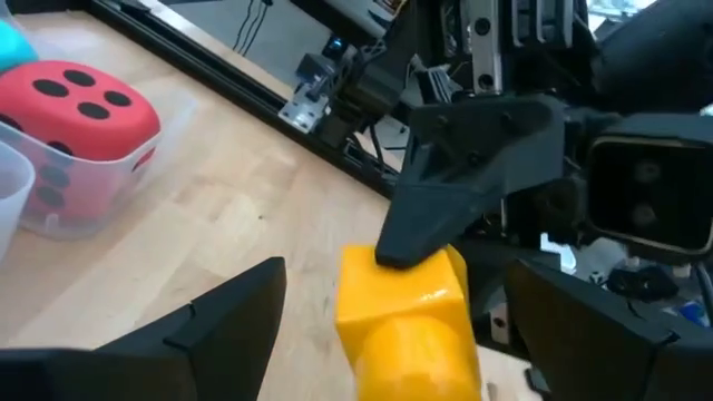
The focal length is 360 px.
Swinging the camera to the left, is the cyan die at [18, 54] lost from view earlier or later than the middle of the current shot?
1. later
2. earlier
1. later
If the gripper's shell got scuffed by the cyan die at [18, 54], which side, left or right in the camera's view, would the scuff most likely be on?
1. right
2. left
2. left
